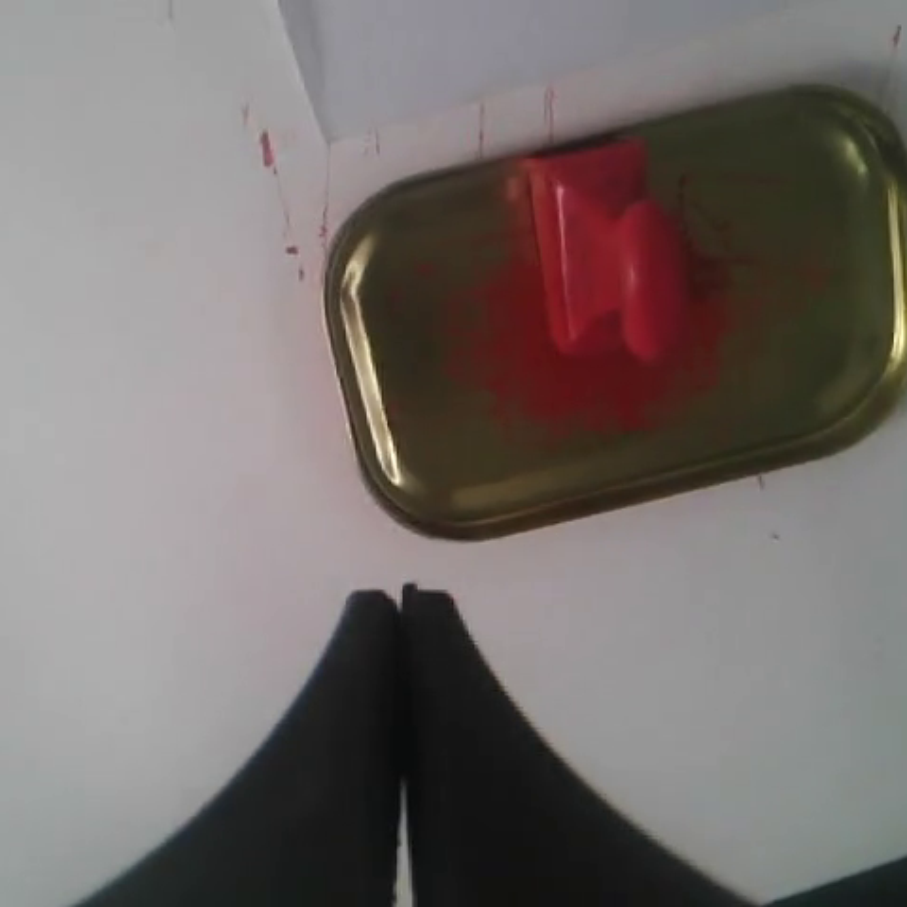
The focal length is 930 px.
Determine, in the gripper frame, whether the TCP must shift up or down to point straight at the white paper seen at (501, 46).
Up.
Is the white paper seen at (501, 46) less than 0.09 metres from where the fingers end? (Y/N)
N.
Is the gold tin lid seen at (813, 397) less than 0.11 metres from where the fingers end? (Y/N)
N.
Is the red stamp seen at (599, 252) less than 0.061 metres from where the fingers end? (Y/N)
N.
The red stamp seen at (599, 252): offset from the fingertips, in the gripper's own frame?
0.041 metres to the right / 0.036 metres up / 0.085 metres forward.
